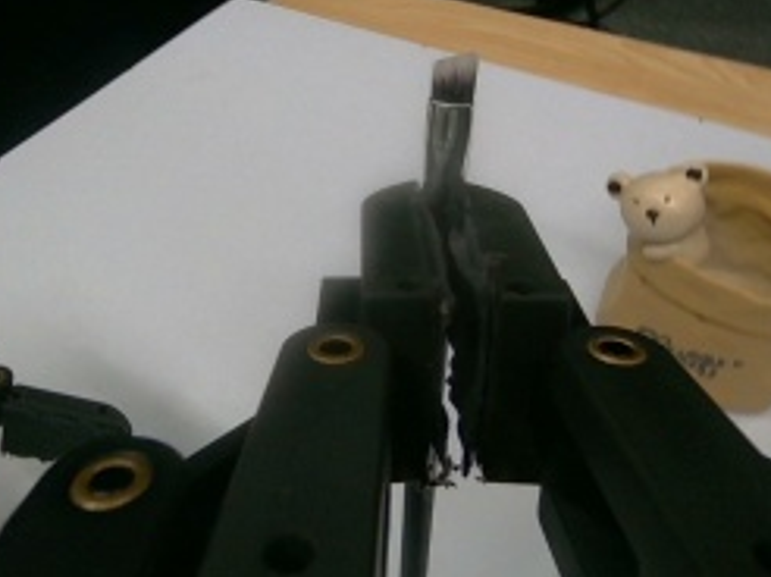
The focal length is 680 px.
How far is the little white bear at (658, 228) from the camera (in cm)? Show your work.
Physical span ≈ 3.1 cm
Endpoints: (658, 174), (658, 258)
Span in pixels = 258 - 174 = 84 px
Distance from the camera = focal length · physical span / span in pixels = 680 · 3.1 / 84 = 25.1 cm
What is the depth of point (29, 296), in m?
0.38
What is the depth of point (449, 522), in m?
0.27
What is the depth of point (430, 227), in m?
0.10
